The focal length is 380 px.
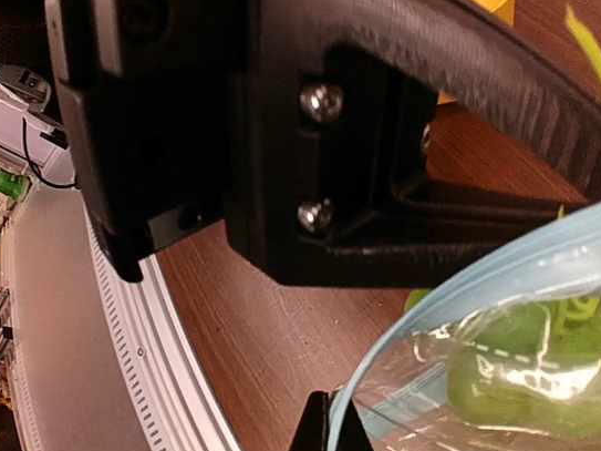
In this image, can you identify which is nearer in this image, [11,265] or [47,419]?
[47,419]

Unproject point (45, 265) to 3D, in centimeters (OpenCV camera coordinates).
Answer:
(-50.1, 8.3, 62.1)

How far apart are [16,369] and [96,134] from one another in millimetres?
864

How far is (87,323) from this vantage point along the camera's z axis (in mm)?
494

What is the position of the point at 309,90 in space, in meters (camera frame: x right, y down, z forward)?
(0.001, -0.020, 0.054)

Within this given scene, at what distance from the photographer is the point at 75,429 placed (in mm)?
453

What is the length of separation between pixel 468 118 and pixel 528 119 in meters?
0.31

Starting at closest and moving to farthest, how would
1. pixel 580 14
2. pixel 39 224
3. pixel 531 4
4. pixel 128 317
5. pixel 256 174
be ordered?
pixel 256 174, pixel 580 14, pixel 531 4, pixel 128 317, pixel 39 224

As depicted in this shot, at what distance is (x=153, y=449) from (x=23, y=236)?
0.65 metres

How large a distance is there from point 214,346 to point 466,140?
1.041 feet

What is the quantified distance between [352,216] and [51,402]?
0.69 metres

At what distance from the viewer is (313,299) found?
334mm

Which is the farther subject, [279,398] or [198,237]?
[198,237]

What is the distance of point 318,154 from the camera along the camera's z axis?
5.9 cm

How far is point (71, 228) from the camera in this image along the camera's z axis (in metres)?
0.60

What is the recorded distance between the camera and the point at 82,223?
579 mm

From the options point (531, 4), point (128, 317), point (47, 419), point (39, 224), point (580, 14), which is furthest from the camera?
point (39, 224)

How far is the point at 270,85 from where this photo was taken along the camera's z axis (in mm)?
55

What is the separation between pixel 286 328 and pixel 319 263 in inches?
11.10

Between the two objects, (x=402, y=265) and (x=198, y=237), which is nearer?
(x=402, y=265)

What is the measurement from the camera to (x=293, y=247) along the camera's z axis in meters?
0.07

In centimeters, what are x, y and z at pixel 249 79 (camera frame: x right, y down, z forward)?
(-0.8, -2.3, 5.6)

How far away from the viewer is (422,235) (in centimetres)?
6.9
